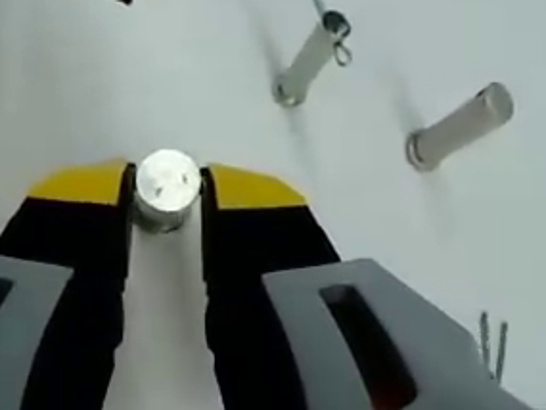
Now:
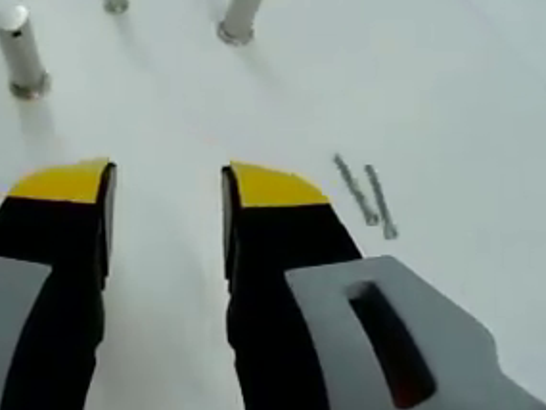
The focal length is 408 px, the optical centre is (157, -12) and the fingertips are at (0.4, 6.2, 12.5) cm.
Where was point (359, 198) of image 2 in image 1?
[484, 350]
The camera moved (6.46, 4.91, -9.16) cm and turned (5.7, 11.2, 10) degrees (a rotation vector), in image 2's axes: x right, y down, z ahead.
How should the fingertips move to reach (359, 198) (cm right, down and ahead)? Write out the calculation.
In image 1: (484, 350)
Lens distortion: too large to triangulate
Depth ~ 19.2 cm
Right of the camera ~ 11.7 cm
Down from the camera ~ 12.2 cm
Offset = (right, down, depth) - fingertips = (11.7, 12.2, 19.2) - (0.4, 6.2, 12.5) = (11.3, 6.0, 6.7) cm
Would the fingertips close on that exact spot? no
